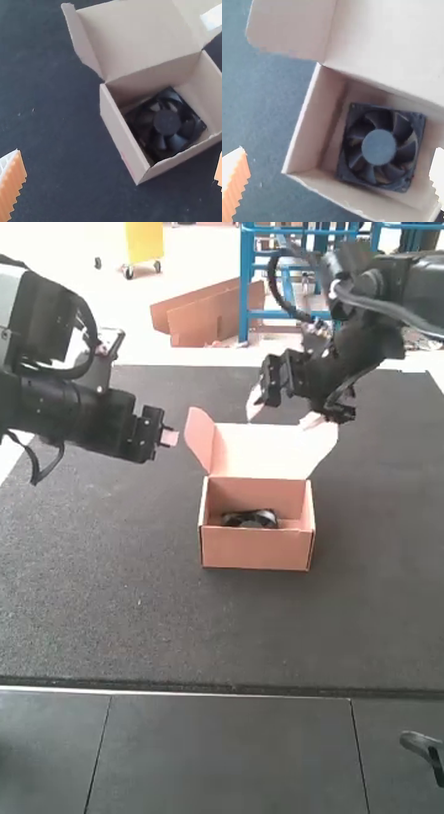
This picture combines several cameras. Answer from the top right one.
Question: Which is farther from the spot the photo was taken from, point (x=388, y=8) or the box at (x=308, y=134)?
Answer: the box at (x=308, y=134)

Question: Depth reading at the fan at (x=379, y=148) (centimeters)?
Answer: approx. 26.5cm

Question: Straight-line distance, the lid at (x=408, y=50) to the box at (x=308, y=134) (centimeters)?
Answer: approx. 14.8cm

